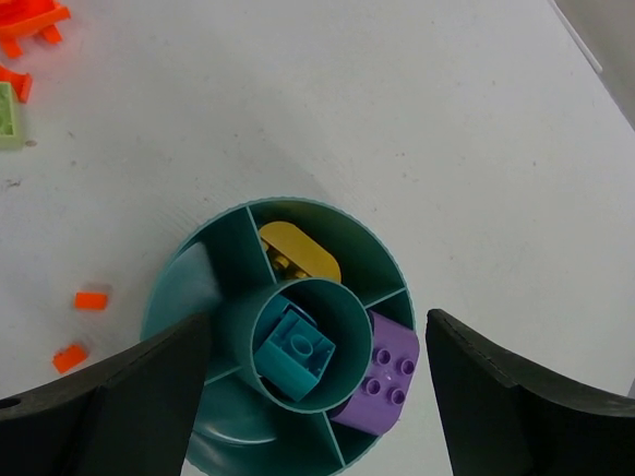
Question: From the camera's view, a person staring at the lime green brick at 1,133 hears 'look at the purple brick at 372,408'. Which way do they turn, right or left?
Answer: right

Question: If a finger tracing straight across the picture must touch the purple brick at 372,408 before the lime green brick at 1,133, does it start from the left or right?
Answer: right

Question: Reading the image from its top edge downward, does the lime green brick at 1,133 come before the purple brick at 372,408?
Answer: yes

